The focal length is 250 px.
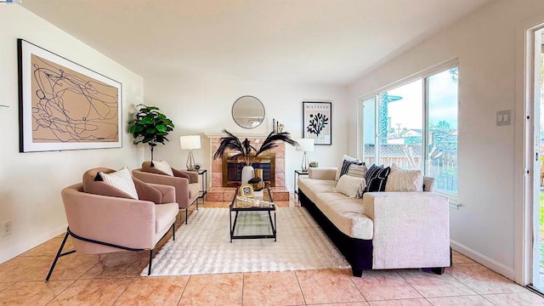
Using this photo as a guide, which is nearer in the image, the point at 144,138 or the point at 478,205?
the point at 478,205

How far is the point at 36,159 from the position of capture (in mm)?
2693

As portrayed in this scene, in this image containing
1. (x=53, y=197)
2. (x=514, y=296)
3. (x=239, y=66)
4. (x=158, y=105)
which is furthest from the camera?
(x=158, y=105)

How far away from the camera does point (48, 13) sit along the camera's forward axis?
2.60 metres

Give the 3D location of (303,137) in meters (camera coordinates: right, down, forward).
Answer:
(0.73, -0.36, 5.64)

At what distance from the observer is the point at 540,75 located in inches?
77.8

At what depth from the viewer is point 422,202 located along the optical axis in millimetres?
2086

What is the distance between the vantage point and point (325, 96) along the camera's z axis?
18.7 feet

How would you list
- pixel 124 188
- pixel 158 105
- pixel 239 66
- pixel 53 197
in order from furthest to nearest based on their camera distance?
pixel 158 105, pixel 239 66, pixel 53 197, pixel 124 188

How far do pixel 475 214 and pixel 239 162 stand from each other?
395cm

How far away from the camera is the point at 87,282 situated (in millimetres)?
1999

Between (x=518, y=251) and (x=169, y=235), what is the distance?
343 centimetres

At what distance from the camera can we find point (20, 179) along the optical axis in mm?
2525

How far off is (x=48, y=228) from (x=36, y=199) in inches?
15.8

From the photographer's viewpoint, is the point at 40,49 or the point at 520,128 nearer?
the point at 520,128

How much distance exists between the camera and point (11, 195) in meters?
2.44

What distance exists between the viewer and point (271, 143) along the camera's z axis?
4332mm

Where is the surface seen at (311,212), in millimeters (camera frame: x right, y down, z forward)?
(593, 886, 3689)

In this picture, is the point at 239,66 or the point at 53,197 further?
the point at 239,66

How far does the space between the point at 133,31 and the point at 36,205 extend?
2263 mm

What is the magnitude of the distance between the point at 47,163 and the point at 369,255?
11.6 ft

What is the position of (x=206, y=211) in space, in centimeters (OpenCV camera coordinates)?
(-109, 96, 407)

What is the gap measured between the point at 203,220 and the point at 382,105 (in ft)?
12.1
